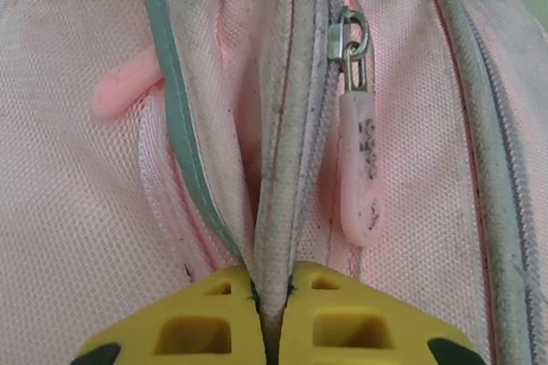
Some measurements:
<question>How far is the bag at (166, 133) located from the pink tag at (358, 178)? Answer in a sentence.</question>
<answer>Measured in 3D, the distance from the bag at (166, 133) to the pink tag at (358, 178) is 4.9 centimetres.</answer>
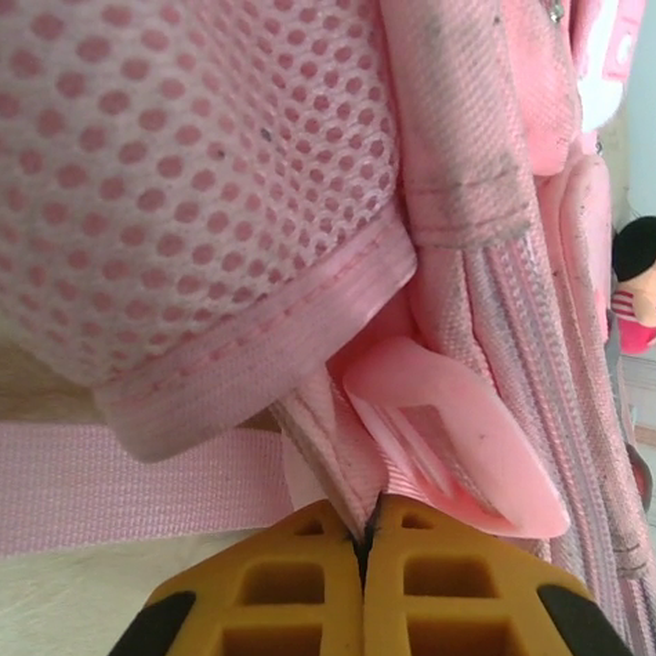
<question>How far is the strap at (7, 489) located from the pink plastic buckle at (446, 431)? Answer in a sentence.</question>
<answer>Measured in 3D, the distance from the strap at (7, 489) to the pink plastic buckle at (446, 431) is 9.7 centimetres.</answer>
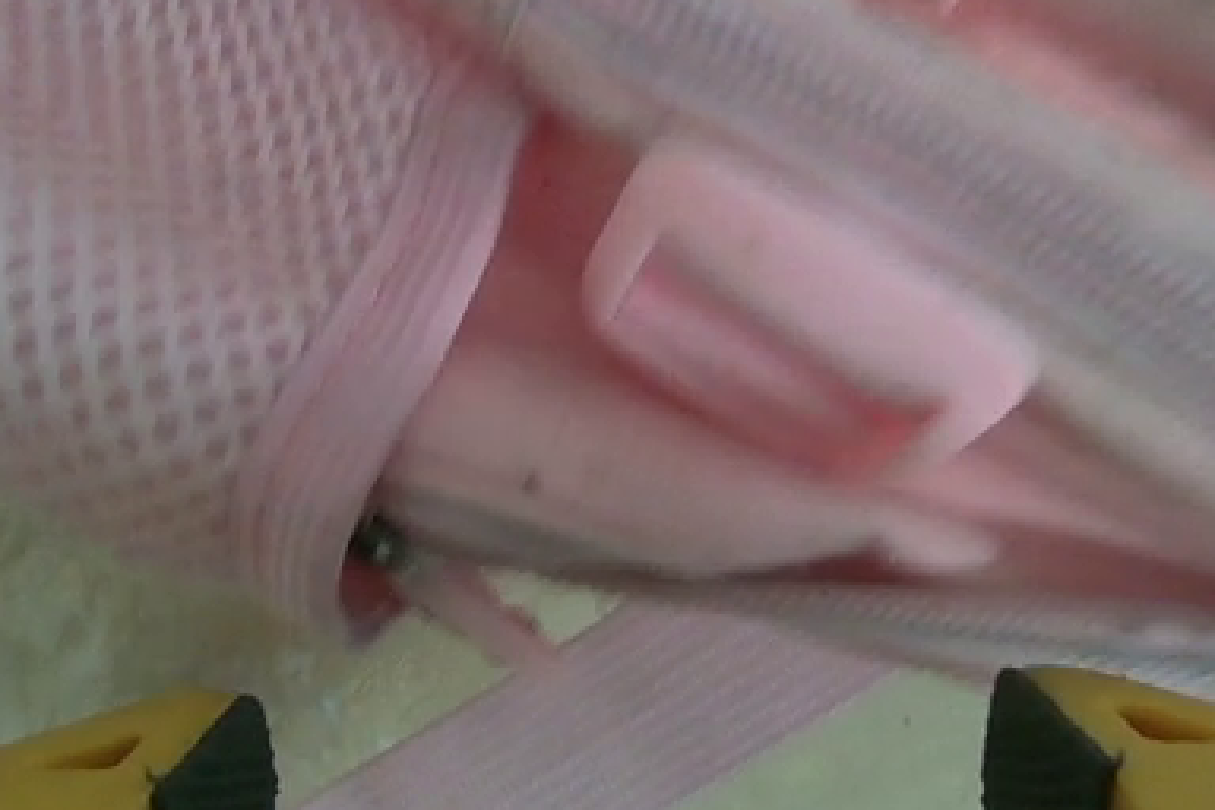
<question>How far is the bag at (425, 191) located from the pink plastic buckle at (770, 311)? Answer in a sentence.</question>
<answer>Measured in 3D, the distance from the bag at (425, 191) to the pink plastic buckle at (770, 311) is 3.1 centimetres.</answer>
